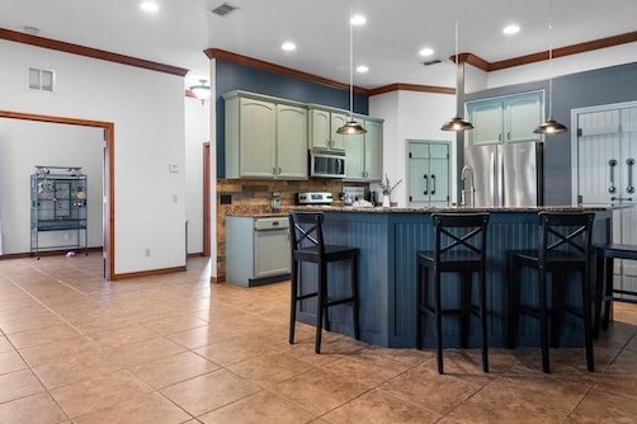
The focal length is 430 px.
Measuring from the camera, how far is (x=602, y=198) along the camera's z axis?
491 centimetres

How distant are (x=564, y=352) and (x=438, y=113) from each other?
522cm

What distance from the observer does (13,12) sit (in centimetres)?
434

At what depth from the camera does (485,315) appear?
275cm

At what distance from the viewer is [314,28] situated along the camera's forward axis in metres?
4.86

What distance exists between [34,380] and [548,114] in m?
5.74

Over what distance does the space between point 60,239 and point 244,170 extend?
17.1 ft

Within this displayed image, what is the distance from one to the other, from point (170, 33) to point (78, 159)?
5.03 m

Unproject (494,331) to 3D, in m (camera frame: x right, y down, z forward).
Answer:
(1.32, 0.90, 3.25)

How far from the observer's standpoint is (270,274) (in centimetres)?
558

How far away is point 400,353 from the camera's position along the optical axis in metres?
3.15

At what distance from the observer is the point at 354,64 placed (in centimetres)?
624

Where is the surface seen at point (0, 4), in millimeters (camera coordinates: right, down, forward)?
(-3148, -2058, 4165)

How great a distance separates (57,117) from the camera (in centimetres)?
529

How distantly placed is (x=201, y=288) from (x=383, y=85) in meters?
4.65

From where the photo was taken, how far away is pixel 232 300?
15.6ft

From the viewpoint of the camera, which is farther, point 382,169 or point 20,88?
point 382,169

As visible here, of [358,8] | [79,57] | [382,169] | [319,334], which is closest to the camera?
[319,334]

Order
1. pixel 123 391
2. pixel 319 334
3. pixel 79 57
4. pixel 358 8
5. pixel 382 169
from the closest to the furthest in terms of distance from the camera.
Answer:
pixel 123 391
pixel 319 334
pixel 358 8
pixel 79 57
pixel 382 169

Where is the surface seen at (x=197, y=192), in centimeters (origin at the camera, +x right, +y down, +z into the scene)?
(-233, -39, 824)

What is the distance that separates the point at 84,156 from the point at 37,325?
5918mm

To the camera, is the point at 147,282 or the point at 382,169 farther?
the point at 382,169

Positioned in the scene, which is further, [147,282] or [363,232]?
[147,282]
